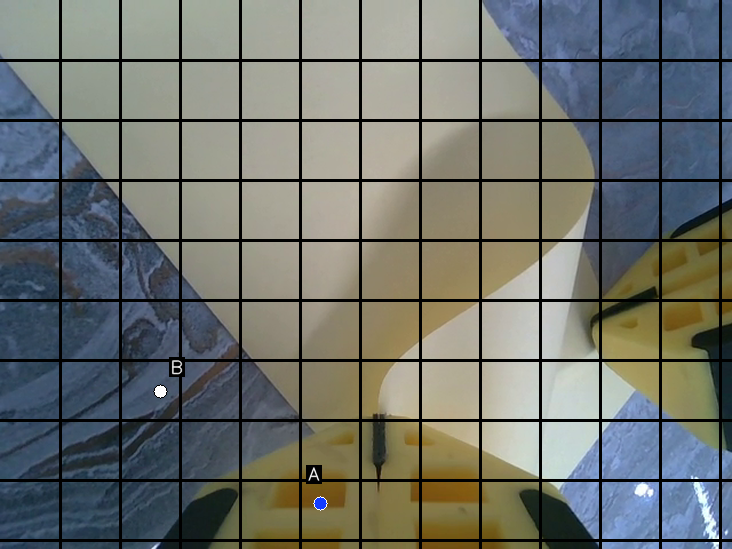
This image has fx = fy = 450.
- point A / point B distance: 3.8 cm
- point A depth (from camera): 7.0 cm
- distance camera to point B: 8.5 cm
